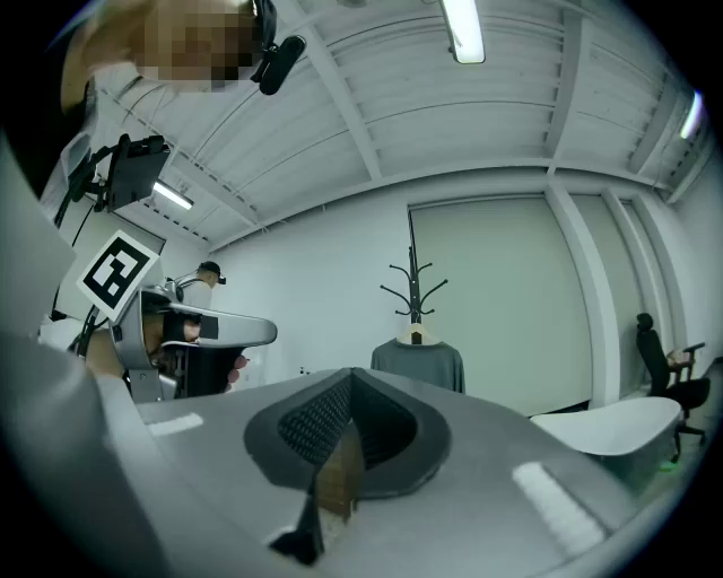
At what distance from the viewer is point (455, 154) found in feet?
4.51

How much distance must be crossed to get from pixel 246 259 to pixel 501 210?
3.49m

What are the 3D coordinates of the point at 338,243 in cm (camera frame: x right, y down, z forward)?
(-24.0, -45.3, 181.4)

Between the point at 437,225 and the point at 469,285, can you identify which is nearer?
the point at 469,285

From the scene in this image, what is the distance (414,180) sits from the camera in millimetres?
1687

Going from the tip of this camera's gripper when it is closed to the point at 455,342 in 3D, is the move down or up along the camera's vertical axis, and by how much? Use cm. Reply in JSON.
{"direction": "down", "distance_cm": 39.9}

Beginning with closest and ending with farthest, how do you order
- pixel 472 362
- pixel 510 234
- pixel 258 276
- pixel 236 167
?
pixel 472 362 < pixel 510 234 < pixel 236 167 < pixel 258 276

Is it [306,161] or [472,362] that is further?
[306,161]

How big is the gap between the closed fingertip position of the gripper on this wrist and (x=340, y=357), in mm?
1391

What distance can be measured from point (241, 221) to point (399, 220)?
254.3cm

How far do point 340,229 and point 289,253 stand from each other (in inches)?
29.14

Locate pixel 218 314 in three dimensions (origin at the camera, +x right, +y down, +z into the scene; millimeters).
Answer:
(-116, 24, 116)

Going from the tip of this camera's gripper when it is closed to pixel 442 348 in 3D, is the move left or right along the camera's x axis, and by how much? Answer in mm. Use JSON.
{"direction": "right", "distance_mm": 418}

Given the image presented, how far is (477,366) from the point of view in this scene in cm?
107.4

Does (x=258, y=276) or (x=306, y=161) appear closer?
(x=306, y=161)

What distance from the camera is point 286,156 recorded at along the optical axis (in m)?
1.51

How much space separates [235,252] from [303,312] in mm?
2216

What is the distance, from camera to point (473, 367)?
108.1 cm

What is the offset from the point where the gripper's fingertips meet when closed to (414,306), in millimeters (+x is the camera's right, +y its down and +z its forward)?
(321, 74, 865)

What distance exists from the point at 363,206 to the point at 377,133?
2.561ft

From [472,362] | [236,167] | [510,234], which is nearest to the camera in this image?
[472,362]

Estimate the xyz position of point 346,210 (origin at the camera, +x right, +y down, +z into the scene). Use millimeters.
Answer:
(-169, -891, 1942)

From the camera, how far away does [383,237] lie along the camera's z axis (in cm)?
162.4

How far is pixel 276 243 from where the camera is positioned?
226.3 centimetres

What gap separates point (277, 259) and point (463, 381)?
7.570 feet

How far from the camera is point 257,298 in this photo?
80.59 inches

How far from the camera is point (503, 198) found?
1.40 metres
